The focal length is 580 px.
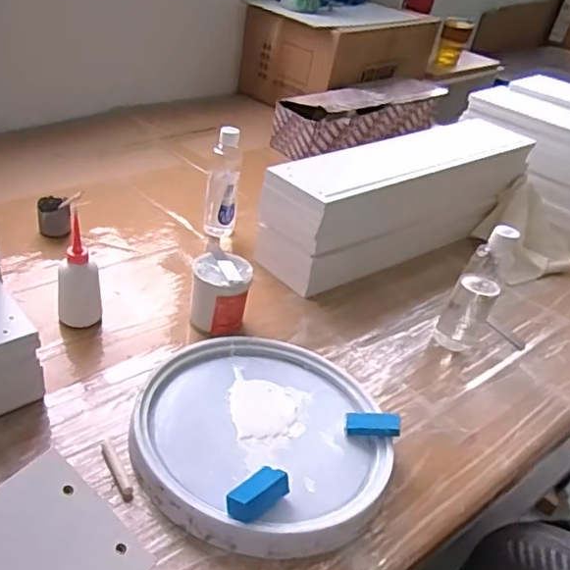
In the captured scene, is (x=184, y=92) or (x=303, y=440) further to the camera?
(x=184, y=92)

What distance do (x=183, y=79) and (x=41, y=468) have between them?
59.09 inches

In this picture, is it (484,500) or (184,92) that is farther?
(184,92)

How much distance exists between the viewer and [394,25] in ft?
5.46

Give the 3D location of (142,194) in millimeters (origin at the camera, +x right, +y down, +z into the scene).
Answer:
(-295, -183, 1171)

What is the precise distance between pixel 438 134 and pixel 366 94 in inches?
13.29

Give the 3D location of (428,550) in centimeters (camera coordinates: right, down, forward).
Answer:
(14.7, 28.1, 61.8)

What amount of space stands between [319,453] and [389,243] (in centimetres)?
50.6

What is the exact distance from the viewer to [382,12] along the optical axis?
5.863 feet

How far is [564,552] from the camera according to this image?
72.6 cm

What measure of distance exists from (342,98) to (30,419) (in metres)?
1.07

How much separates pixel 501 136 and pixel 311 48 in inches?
23.21

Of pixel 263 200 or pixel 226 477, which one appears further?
pixel 263 200

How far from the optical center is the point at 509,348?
0.94 meters

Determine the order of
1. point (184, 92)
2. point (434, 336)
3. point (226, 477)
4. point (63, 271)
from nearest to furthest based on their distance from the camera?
point (226, 477)
point (63, 271)
point (434, 336)
point (184, 92)

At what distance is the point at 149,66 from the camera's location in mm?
1671

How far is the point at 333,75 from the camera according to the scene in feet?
5.14

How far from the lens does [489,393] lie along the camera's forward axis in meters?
0.84

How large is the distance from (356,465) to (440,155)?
2.045 ft

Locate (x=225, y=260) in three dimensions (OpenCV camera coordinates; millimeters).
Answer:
(-89, -33, 834)

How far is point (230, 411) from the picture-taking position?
2.224 ft

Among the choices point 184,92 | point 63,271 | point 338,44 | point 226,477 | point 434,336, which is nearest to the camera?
point 226,477

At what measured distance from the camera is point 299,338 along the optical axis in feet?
2.83
